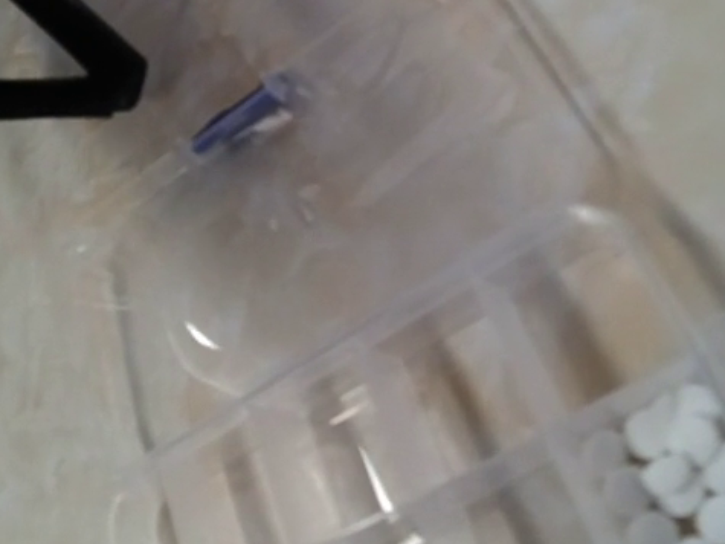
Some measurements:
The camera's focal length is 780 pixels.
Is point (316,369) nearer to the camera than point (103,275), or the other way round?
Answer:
point (316,369)
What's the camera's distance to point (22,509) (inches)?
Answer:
8 in
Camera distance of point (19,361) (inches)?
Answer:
9 in
